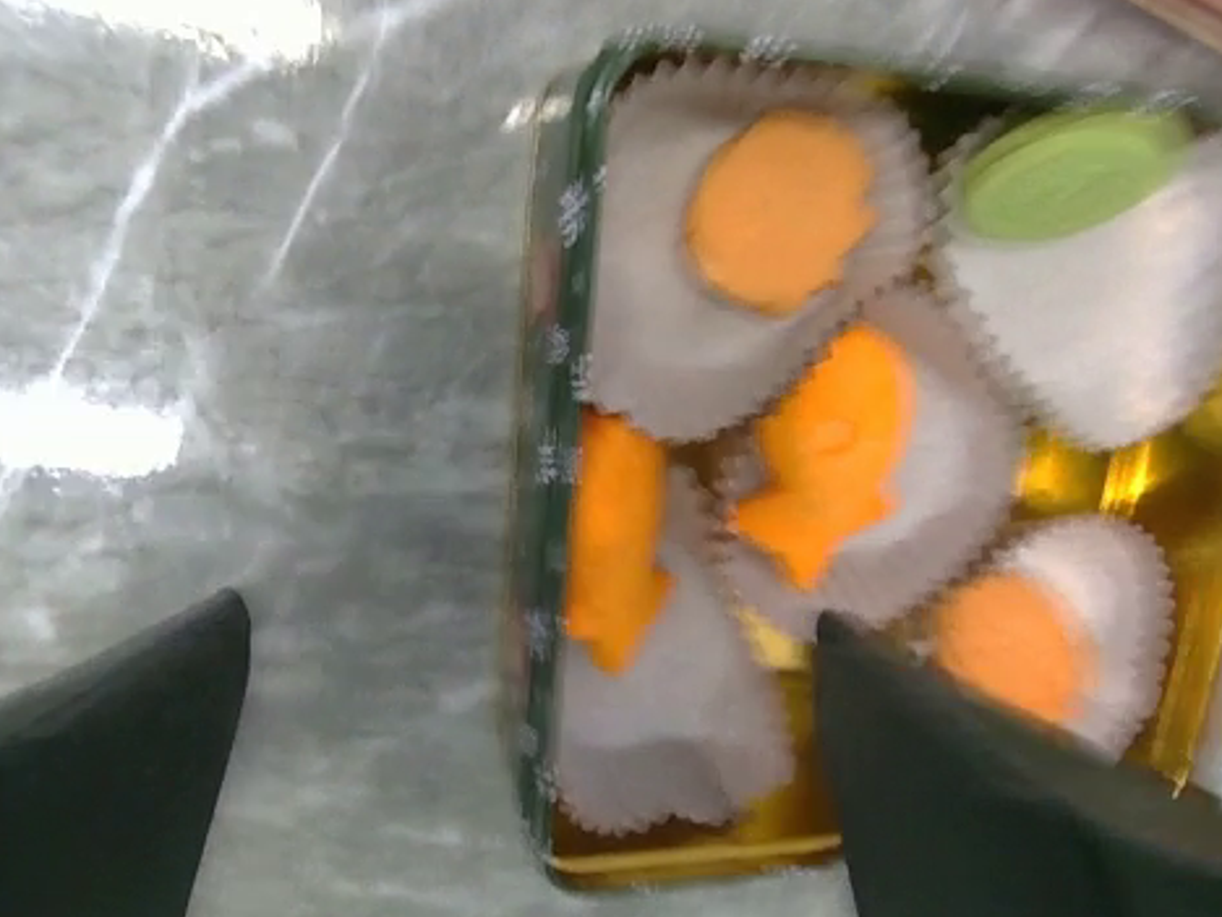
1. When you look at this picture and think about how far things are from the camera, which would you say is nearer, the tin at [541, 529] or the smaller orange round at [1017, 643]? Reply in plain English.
Checking the tin at [541, 529] against the smaller orange round at [1017, 643], the one with less depth is the tin.
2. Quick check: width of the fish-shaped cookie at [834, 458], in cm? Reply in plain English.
The width across the fish-shaped cookie at [834, 458] works out to 5.4 centimeters.
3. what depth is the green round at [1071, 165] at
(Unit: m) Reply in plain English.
Seen from the camera, the green round at [1071, 165] lies at a depth of 0.212 meters.
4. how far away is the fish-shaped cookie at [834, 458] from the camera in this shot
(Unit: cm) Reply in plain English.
The fish-shaped cookie at [834, 458] appears at a camera distance of 23.4 centimeters.
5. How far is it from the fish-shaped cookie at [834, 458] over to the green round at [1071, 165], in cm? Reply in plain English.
The real-world distance between the fish-shaped cookie at [834, 458] and the green round at [1071, 165] is approximately 7.8 centimeters.
